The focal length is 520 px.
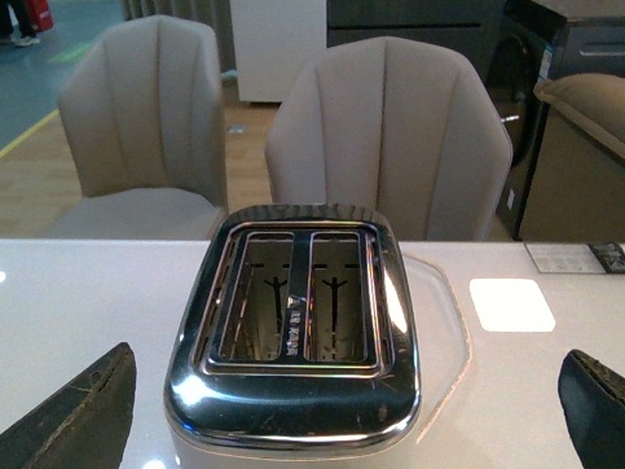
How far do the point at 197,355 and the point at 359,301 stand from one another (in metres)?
0.144

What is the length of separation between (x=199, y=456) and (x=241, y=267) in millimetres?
148

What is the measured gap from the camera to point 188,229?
135.2cm

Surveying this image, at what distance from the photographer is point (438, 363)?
22.07 inches

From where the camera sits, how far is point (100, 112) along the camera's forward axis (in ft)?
4.702

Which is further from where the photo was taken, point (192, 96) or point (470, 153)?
point (192, 96)

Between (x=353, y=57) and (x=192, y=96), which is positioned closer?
(x=353, y=57)

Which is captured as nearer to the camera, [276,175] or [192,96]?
[276,175]

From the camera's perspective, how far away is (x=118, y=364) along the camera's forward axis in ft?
0.296

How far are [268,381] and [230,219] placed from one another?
0.188 metres

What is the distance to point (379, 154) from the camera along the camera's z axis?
1.143 metres

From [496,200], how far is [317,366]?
2.827 ft

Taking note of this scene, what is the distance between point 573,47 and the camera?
67.04 inches

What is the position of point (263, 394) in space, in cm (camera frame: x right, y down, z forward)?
(-2.7, 8.9, 28.2)

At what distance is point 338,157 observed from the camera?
3.669 feet

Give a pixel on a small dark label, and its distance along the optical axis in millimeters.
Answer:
(595,258), 727 millimeters

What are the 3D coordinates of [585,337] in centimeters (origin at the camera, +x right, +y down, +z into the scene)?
(31.9, 12.0, 60.0)

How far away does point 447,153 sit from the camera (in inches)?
42.97
